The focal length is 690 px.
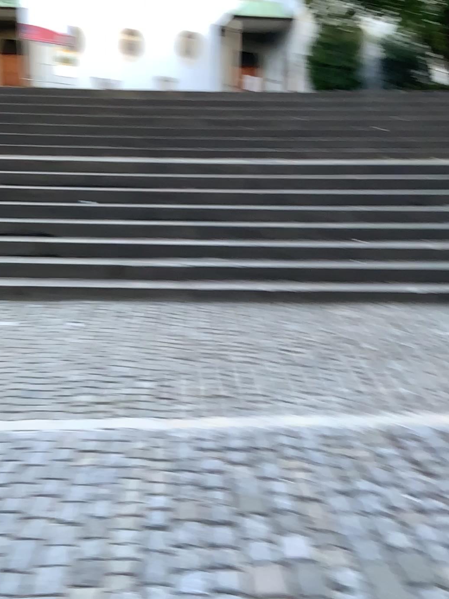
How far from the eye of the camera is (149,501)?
2.68m

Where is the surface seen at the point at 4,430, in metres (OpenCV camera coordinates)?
(-1.08, 0.65, 3.37)

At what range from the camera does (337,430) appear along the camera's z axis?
346 cm

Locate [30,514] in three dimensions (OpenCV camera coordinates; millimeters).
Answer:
(-722, 800, 2550)

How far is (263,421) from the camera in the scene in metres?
3.57

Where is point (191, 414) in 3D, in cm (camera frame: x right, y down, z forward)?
(-17, 61, 365)

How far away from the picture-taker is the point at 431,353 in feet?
15.4

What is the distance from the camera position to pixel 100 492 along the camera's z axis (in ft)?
9.04

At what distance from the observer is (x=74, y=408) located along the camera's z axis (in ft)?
12.2

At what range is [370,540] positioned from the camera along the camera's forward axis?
7.95ft

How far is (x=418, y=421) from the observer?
11.8 feet

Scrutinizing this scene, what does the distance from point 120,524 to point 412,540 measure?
1.03 meters

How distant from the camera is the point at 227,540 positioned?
2.40 meters
